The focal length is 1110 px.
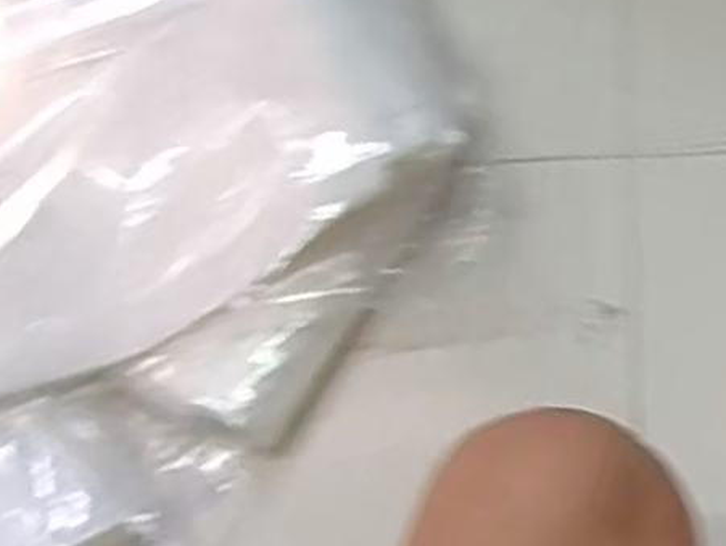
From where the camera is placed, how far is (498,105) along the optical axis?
71.5 centimetres

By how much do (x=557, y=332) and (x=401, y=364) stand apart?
9.7 cm

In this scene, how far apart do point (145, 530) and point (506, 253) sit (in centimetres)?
25.8

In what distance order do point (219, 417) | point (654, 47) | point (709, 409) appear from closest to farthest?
1. point (709, 409)
2. point (219, 417)
3. point (654, 47)

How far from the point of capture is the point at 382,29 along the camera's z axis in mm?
756

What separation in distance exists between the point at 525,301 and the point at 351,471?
14.3cm

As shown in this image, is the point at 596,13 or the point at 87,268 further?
the point at 596,13

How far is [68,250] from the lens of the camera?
677 millimetres

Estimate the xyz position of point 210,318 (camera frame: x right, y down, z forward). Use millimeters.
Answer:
(-89, 25, 686)

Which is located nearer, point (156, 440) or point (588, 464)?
point (588, 464)

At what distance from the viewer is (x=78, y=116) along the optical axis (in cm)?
71.7

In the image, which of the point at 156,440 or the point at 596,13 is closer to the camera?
the point at 156,440

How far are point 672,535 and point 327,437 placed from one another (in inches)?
10.07

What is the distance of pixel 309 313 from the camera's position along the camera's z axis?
67.7 cm

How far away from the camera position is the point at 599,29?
2.518ft

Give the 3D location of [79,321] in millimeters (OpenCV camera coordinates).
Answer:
(-161, 26, 682)

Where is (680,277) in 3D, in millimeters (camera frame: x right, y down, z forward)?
(190, 4, 652)

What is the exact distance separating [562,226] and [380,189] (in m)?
0.118

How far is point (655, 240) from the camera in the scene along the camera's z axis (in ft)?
2.182

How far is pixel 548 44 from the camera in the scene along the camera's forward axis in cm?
75.5

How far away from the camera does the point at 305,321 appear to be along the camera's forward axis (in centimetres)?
67.7

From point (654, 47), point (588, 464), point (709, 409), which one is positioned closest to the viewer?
point (588, 464)

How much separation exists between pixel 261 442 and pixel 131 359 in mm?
90
